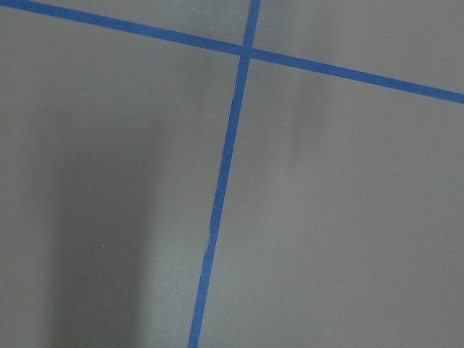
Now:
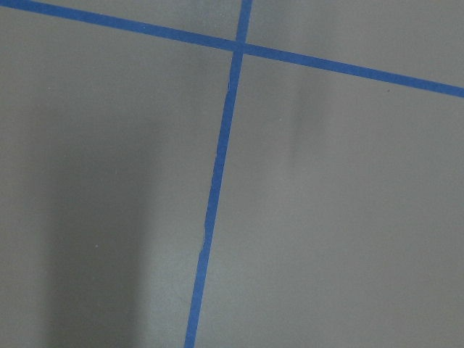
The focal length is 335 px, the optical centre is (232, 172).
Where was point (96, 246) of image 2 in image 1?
[102, 245]
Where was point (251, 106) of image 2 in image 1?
[257, 109]
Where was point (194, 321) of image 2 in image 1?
[198, 321]
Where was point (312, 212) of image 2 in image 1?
[315, 215]
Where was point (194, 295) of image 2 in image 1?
[198, 295]
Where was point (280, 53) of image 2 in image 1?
[287, 58]
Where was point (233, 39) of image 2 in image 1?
[241, 44]
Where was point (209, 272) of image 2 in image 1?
[213, 273]
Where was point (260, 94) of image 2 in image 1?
[266, 98]
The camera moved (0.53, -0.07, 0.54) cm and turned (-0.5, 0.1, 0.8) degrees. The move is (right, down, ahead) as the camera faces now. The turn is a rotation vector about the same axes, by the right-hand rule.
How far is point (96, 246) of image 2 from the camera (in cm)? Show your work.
In image 1: (102, 245)
Lens distortion: small
With the camera's turn undone = (102, 245) rotated by (0.5, -0.1, -0.8) degrees = (103, 244)
Parallax in x = 103 - 96 = 7 px, too small to triangulate
Depth by eye ≈ 32.7 cm
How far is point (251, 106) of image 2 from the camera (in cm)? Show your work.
In image 1: (257, 109)
Lens distortion: small
With the camera's turn undone = (257, 109) rotated by (0.5, -0.1, -0.8) degrees = (256, 106)
Parallax in x = 256 - 251 = 5 px, too small to triangulate
Depth by eye ≈ 33.7 cm
